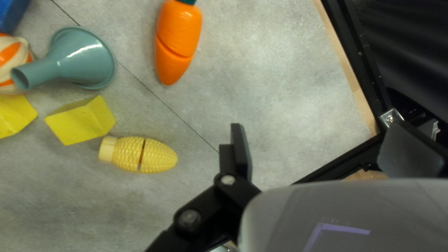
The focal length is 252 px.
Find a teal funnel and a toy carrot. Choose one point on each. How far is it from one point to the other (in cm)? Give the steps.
Teal funnel: pixel (83, 61), depth ~ 19.9 cm
Toy carrot: pixel (178, 37), depth ~ 18.9 cm
Difference across the image ~ 7.8 cm
Depth difference = 19.9 - 18.9 = 1.0 cm
Distance = sqrt(difference across the image**2 + depth difference**2) = sqrt(7.8**2 + 1.0**2) = 7.9 cm
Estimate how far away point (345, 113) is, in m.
0.292
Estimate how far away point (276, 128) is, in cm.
29.2
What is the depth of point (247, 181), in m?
0.105
